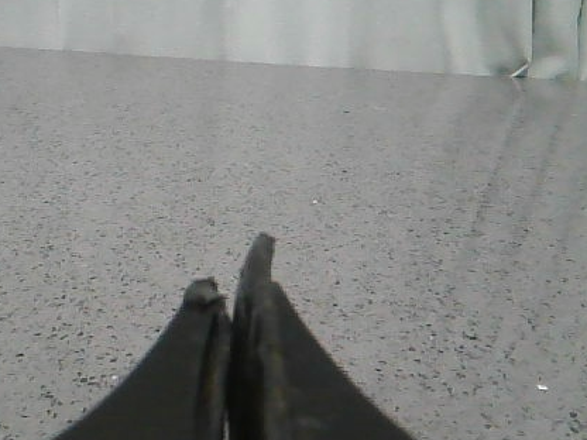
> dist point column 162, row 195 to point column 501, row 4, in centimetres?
roughly 50.9 centimeters
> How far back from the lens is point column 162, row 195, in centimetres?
roughly 41.6 centimeters
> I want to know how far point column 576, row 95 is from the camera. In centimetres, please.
roughly 73.4 centimeters
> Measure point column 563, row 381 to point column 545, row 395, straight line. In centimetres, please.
roughly 1.3 centimeters
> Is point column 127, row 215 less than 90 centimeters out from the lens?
yes
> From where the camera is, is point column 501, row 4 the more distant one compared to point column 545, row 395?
yes
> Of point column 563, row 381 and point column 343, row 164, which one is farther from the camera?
point column 343, row 164
